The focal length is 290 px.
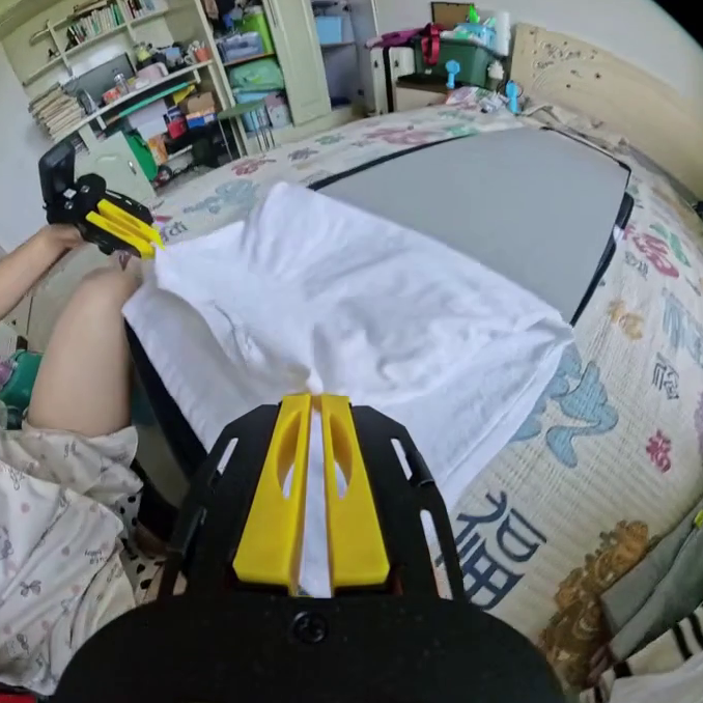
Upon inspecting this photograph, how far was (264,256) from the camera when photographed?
0.530m

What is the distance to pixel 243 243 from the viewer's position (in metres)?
0.554

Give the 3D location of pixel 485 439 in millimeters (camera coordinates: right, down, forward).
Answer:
(169, 101, 334)

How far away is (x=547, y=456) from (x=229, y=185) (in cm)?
117.3

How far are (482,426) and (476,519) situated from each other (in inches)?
4.40

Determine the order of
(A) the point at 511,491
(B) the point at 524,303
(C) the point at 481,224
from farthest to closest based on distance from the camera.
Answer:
(C) the point at 481,224 → (B) the point at 524,303 → (A) the point at 511,491

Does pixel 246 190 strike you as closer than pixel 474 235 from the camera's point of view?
No

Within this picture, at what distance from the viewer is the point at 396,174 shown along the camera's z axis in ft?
2.578

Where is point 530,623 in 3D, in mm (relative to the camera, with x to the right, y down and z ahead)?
(227, 293, 209)

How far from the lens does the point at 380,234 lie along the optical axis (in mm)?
546

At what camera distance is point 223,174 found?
3.321 feet

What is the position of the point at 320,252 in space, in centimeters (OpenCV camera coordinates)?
(-5.3, -18.5, 53.5)

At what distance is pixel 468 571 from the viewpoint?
0.256 m

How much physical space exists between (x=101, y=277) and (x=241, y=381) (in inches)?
18.99

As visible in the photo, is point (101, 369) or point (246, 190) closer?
point (101, 369)

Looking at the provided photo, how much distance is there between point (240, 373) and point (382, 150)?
39.98 inches

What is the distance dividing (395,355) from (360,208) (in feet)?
1.426

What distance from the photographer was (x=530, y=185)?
0.769 meters

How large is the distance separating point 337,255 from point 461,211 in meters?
0.346

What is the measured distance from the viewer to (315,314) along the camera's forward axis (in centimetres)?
43.8

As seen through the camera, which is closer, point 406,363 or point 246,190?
point 406,363

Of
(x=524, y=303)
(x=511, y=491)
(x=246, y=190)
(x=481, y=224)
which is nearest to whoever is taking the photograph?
(x=511, y=491)

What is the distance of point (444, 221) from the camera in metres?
0.608
